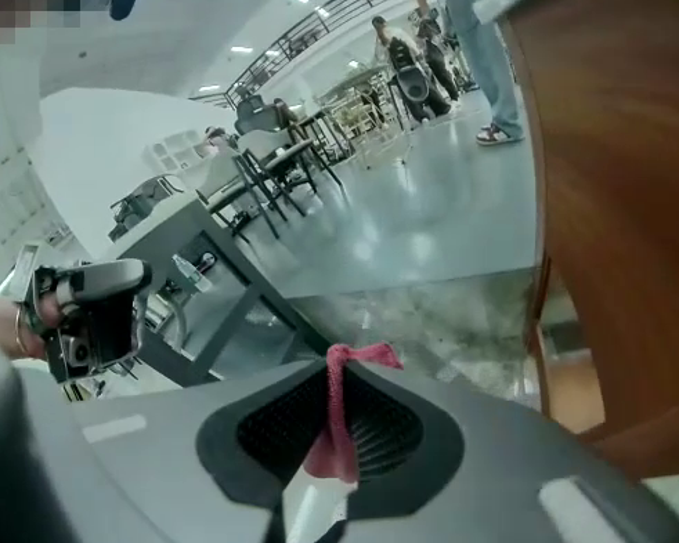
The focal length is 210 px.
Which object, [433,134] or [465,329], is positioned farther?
[433,134]

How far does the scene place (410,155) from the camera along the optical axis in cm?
140.4

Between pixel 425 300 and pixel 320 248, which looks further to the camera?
pixel 320 248

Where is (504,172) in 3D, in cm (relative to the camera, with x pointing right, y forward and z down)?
(68.0, 67.3, -40.1)

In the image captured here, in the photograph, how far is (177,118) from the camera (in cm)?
251.1

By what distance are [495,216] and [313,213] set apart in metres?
1.135

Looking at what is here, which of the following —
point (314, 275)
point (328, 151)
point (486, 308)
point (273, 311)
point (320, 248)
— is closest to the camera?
point (486, 308)

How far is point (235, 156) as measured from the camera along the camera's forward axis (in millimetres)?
1206

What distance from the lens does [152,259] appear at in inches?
15.43

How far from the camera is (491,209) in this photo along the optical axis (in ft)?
1.854

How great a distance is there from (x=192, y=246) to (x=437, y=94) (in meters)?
3.352

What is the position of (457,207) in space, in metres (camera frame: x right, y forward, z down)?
(0.418, 0.665, -0.222)

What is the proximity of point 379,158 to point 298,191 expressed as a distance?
3.560 ft

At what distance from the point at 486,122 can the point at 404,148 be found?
2.404 ft

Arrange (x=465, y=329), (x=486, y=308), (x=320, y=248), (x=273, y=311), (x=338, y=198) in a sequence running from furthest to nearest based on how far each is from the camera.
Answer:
(x=338, y=198)
(x=320, y=248)
(x=273, y=311)
(x=465, y=329)
(x=486, y=308)

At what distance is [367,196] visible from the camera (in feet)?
3.821

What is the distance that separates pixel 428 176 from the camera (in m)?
0.977

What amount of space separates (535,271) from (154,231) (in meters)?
0.861

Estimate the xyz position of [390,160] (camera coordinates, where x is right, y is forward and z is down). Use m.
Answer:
(0.414, 1.531, -0.890)

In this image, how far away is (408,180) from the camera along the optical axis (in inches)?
41.67

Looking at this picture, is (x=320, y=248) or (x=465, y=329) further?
(x=320, y=248)

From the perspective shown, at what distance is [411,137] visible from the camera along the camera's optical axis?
1888mm

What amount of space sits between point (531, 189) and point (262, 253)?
1.421 metres
